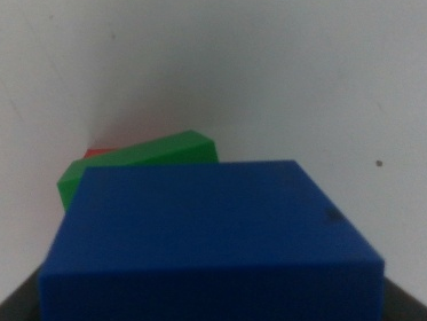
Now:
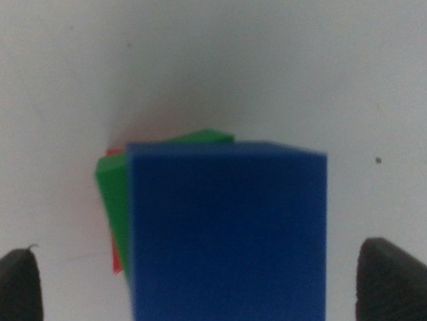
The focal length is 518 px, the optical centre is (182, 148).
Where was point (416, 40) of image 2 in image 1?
[421, 35]
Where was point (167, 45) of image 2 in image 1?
[154, 37]
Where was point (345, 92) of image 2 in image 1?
[344, 90]
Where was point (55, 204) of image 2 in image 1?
[32, 207]
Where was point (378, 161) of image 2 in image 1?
[379, 164]
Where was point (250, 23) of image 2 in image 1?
[243, 15]
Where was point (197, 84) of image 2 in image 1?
[186, 80]
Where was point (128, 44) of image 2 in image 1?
[112, 36]
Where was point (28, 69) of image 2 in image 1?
[4, 62]
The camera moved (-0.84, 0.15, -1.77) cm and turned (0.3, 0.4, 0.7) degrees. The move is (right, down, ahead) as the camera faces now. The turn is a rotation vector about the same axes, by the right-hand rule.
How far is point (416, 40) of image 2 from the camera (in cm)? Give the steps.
Same point in image 1: (421, 35)
Lens distortion: small
With the camera's turn undone = (421, 35) rotated by (-0.3, -0.4, -0.7) degrees = (415, 35)
Parallax in y = 35 − 40 = -5 px, too small to triangulate
Depth ≈ 28.9 cm
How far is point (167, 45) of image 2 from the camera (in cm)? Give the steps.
Same point in image 1: (154, 37)
Lens distortion: small
With the camera's turn undone = (154, 37) rotated by (-0.3, -0.4, -0.7) degrees = (149, 40)
Parallax in x = 149 − 167 = -18 px
Pixels from centre = 149 − 182 = -33 px
Depth = (focal length × move right − pixels from centre × move ahead) / parallax = (518 × (-0.84) − (-33) × (-1.77)) / (-18) = (-435.12 − 58.41) / (-18) = -493.53 / (-18) = 27.4 cm
